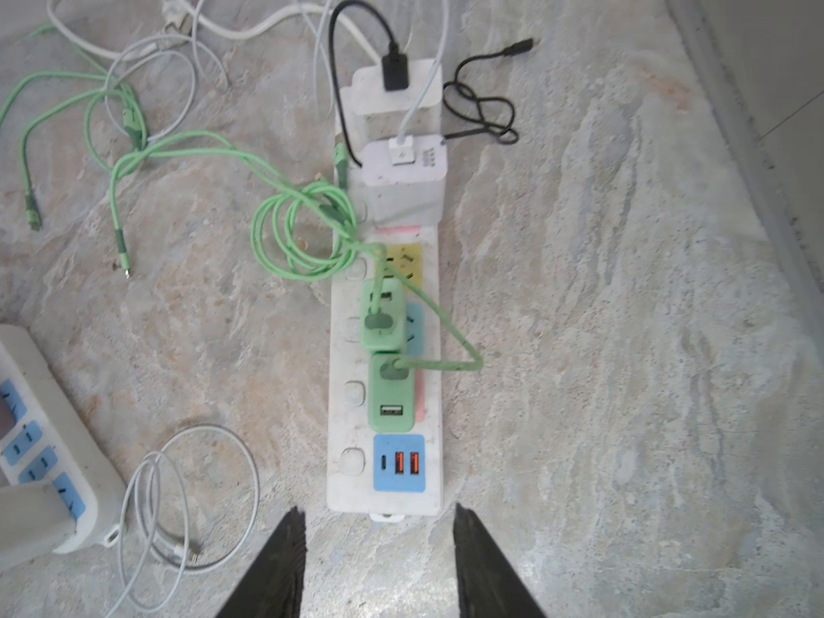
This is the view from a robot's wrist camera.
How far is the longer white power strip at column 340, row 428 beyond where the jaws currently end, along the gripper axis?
12.5 cm
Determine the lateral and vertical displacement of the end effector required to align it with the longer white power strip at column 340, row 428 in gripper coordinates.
left 3.0 cm, then down 7.8 cm
